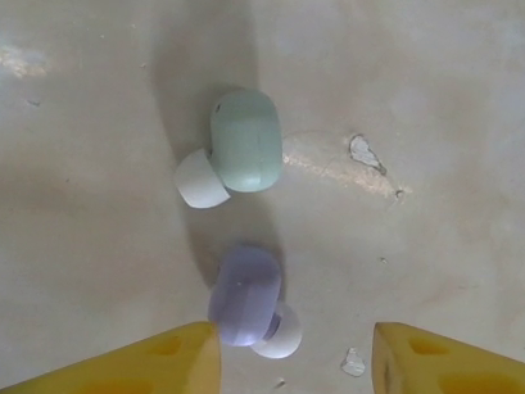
the earbud seen at (244, 163) grasp width: 22 mm.
the earbud seen at (244, 163) distance from viewpoint: 101 mm.
